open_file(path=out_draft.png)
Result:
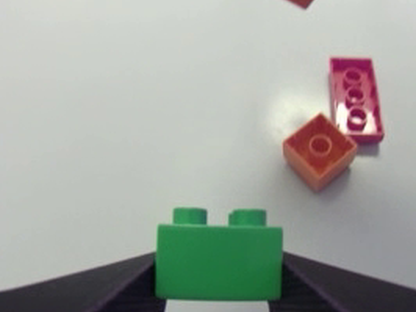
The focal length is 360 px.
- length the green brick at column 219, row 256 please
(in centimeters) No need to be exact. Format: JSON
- {"estimate_cm": 4}
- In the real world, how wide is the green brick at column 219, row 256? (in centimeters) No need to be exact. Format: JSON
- {"estimate_cm": 2}
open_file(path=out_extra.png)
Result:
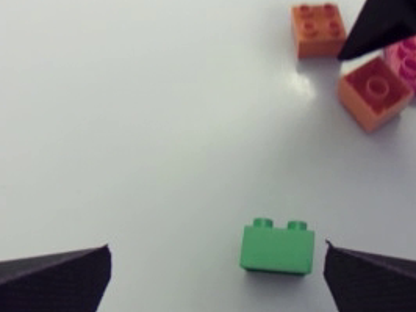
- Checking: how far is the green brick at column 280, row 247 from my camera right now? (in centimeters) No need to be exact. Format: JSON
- {"estimate_cm": 15}
